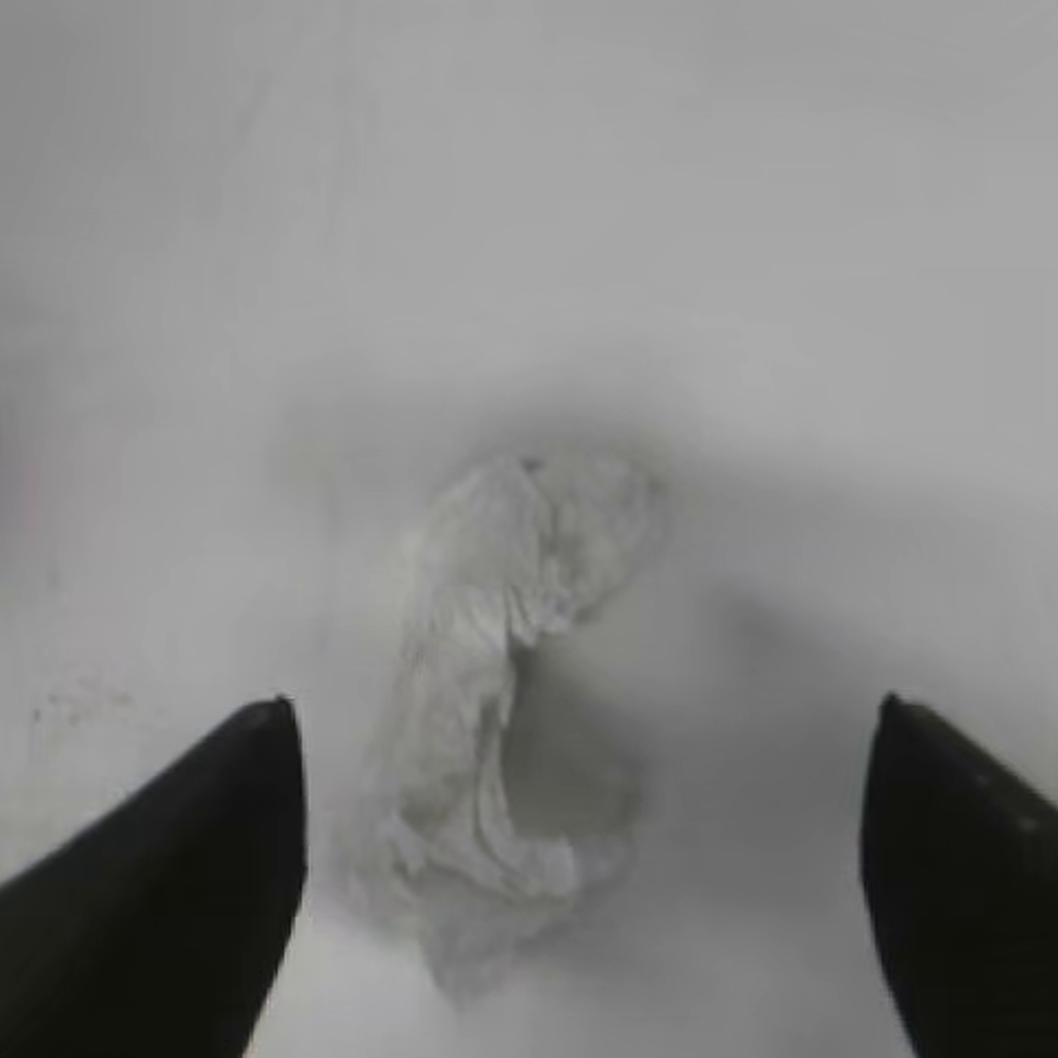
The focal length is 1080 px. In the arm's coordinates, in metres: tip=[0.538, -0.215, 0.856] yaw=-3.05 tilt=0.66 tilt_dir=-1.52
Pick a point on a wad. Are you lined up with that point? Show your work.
Wad: pixel (499, 715)
Going straight down, the gripper lands at: (552, 799)
Error right in the image ≈ -0.011 m
Error up in the image ≈ 0.017 m
Image right, in the arm's axes = (cos(yaw), sin(yaw)) = (cos(-3.05), sin(-3.05)) = (-0.996, -0.091)
Image up, in the arm's axes = (-sin(yaw), cos(yaw)) = (0.091, -0.996)
Move = error right × image right + error up × image up = -0.011 × (-0.996, -0.091) + 0.017 × (0.091, -0.996) = (0.013, -0.016) m
New position = tip + move = (0.538, -0.215) + (0.013, -0.016) = (0.551, -0.231) m
Distance to move = √(0.013² + (-0.016)²) = 0.021 m
Lined up (within 0.02 m)? 0.021 ≥ 0.02, so no
